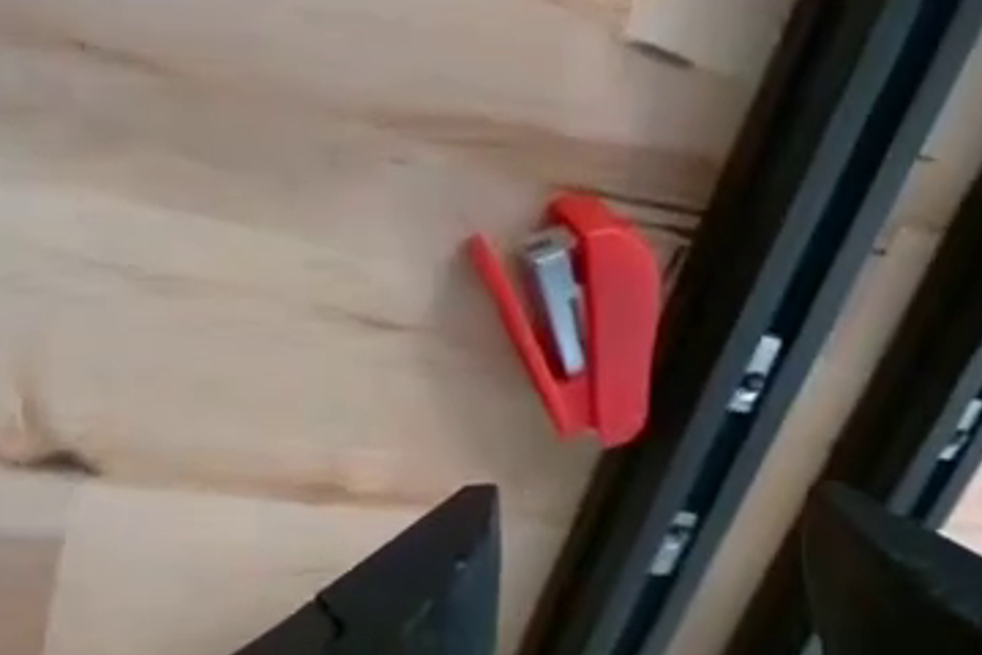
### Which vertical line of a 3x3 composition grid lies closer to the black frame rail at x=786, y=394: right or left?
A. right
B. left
A.

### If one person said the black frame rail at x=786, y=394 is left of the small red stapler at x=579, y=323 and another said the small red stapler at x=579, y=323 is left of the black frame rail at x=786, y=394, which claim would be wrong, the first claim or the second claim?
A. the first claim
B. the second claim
A.

